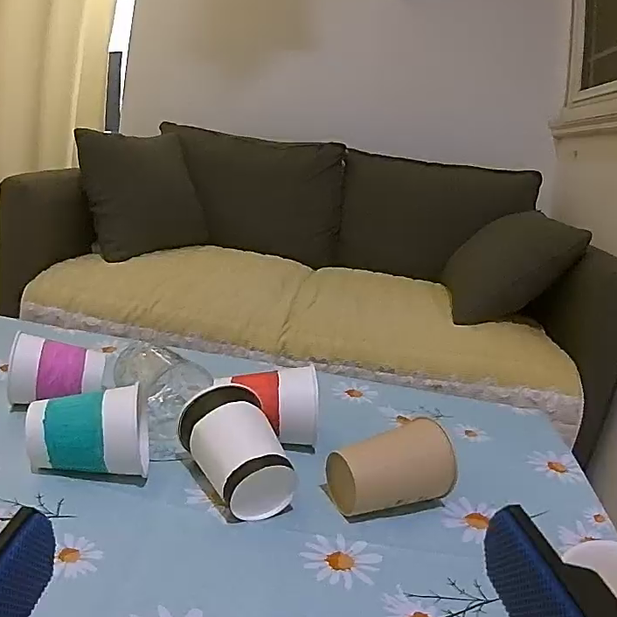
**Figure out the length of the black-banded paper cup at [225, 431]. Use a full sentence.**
Taking its longest dimension, the black-banded paper cup at [225, 431] measures about 107 millimetres.

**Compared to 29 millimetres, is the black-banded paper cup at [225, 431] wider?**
yes

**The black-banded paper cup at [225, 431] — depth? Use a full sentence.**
The distance from the camera to the black-banded paper cup at [225, 431] is 383 millimetres.

